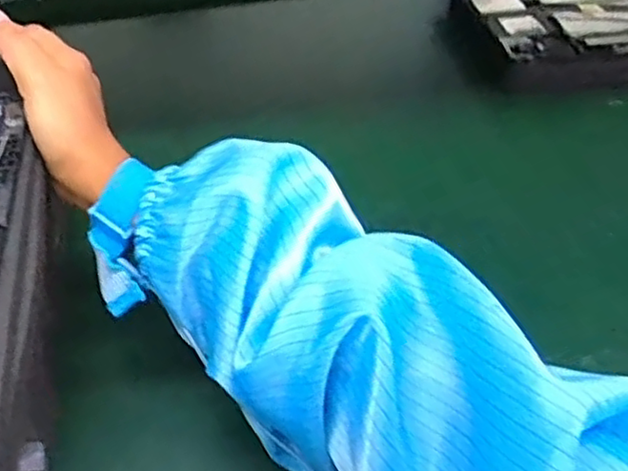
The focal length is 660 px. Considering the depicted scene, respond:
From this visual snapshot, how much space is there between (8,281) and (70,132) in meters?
0.09

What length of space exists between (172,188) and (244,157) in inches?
1.43

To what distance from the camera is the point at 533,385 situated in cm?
22.7

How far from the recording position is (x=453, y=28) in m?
0.65

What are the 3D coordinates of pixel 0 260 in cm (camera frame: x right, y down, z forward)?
(-12.7, 1.1, 25.0)

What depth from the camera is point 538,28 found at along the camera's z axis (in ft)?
1.93

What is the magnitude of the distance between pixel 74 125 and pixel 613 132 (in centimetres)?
46.2

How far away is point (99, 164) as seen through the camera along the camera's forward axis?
0.31 metres

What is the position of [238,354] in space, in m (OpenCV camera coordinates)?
(-0.032, 0.048, 0.273)

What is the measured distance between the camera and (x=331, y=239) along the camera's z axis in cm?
30.6

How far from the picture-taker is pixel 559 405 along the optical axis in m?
0.22

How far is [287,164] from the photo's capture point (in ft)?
0.99

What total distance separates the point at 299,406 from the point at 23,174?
6.23 inches

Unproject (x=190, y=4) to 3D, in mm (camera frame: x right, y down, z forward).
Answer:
(-135, -249, 692)

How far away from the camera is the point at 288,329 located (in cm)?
26.3

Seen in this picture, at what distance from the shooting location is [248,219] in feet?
0.91
